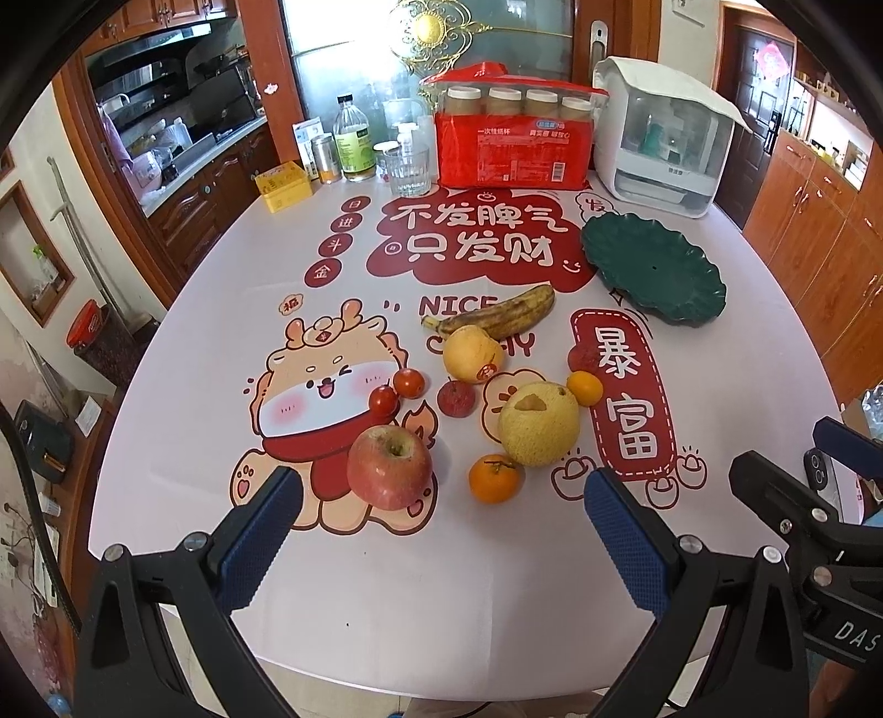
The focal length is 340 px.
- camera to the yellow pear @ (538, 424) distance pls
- I'd say 246 millimeters.
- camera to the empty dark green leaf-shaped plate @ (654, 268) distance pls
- I'd say 408 millimeters.
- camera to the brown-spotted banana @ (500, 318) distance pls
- I'd say 335 millimeters.
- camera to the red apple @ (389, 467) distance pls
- I'd say 236 millimeters.
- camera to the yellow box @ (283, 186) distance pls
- I'd say 558 millimeters.
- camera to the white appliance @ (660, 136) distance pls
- I'd say 403 millimeters.
